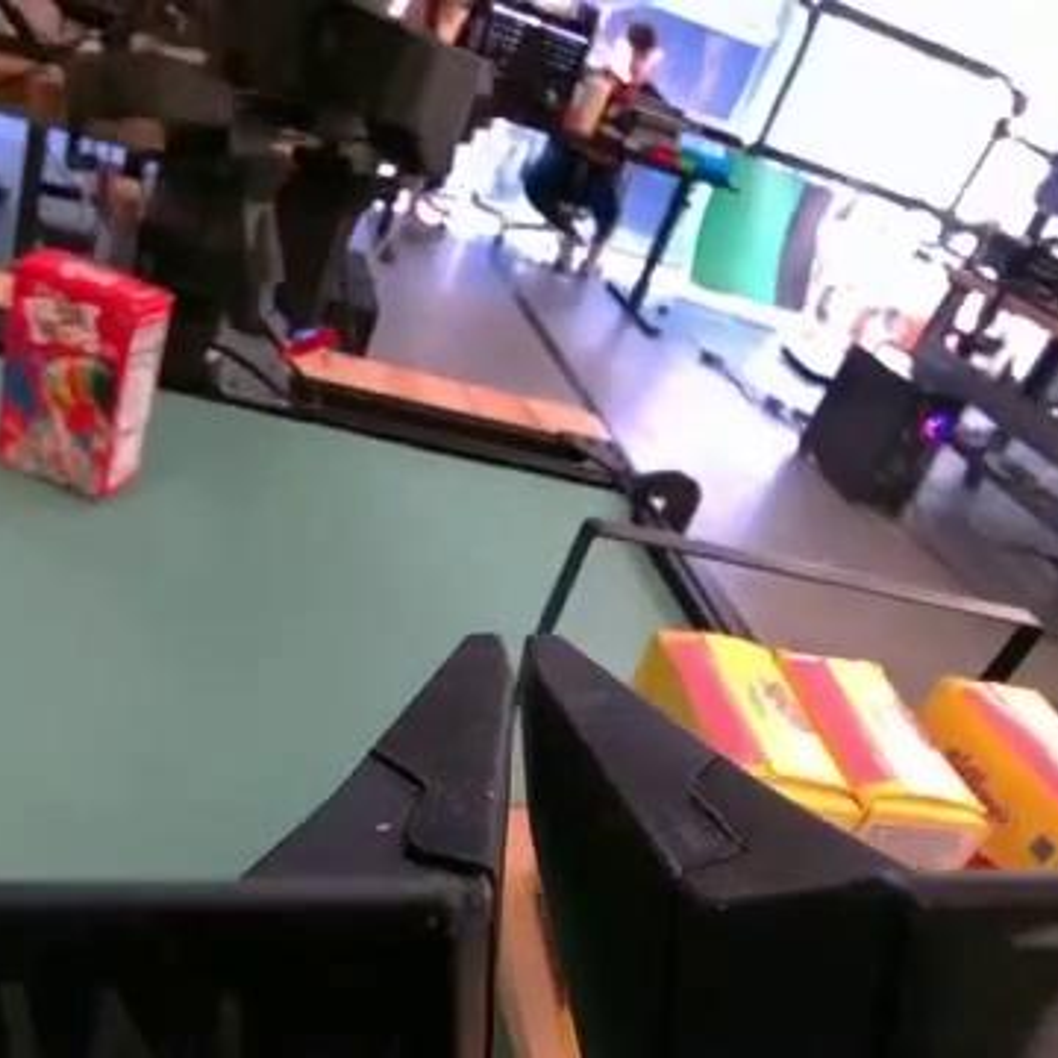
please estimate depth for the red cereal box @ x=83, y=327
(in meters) 0.520
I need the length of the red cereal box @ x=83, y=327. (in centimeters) 12.7
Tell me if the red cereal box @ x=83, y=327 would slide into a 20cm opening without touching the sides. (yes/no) yes
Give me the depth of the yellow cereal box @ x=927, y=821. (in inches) 10.5
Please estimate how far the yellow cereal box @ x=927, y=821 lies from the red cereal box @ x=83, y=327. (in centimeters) 45.6
